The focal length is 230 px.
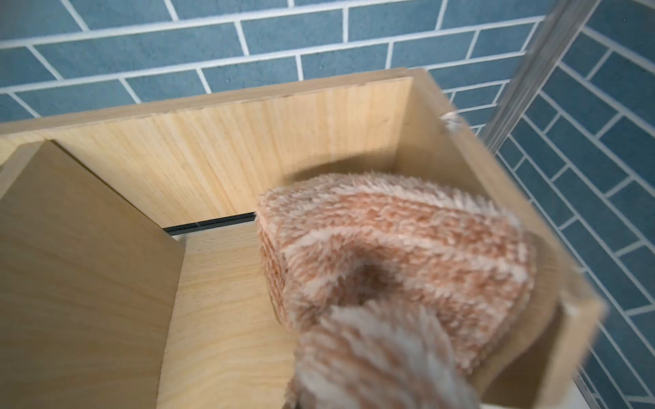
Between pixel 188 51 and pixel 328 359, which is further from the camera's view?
pixel 188 51

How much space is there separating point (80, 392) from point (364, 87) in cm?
19.4

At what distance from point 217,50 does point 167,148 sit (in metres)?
0.214

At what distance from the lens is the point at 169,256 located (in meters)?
0.178

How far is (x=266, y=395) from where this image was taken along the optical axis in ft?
0.469

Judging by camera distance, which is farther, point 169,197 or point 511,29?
point 511,29

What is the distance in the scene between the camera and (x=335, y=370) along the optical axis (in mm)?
61

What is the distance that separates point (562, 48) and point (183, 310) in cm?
55.4

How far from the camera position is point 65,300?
0.105 meters

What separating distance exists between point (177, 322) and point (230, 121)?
0.143 m

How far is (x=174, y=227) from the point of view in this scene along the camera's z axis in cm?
20.6

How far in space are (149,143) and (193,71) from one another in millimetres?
223

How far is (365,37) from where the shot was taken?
29.8 cm

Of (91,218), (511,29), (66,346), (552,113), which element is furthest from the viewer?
(552,113)

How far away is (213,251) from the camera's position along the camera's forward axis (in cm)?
19.7

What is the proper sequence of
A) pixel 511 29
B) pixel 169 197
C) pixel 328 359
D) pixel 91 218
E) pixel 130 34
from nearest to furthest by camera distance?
pixel 328 359
pixel 91 218
pixel 169 197
pixel 130 34
pixel 511 29

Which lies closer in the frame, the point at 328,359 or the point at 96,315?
the point at 328,359

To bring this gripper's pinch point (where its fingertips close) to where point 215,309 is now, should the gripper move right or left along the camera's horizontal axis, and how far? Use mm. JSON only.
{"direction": "left", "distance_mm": 85}

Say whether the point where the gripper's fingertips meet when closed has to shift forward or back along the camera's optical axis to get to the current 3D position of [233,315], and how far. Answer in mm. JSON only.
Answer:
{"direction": "forward", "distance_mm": 74}

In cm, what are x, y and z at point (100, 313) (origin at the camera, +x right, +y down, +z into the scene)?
(-12.0, 5.0, 12.0)

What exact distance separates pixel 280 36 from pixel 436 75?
0.243 m

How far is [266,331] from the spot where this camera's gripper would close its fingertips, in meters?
0.086

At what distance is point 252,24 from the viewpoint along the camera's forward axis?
26.2cm

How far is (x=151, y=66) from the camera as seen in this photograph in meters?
0.273

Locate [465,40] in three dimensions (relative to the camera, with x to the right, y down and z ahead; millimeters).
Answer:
(196, -229, 328)

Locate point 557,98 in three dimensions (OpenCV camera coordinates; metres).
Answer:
(0.353, -0.163, 0.354)

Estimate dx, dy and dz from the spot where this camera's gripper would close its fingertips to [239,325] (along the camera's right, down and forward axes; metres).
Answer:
(-0.065, 0.026, 0.070)
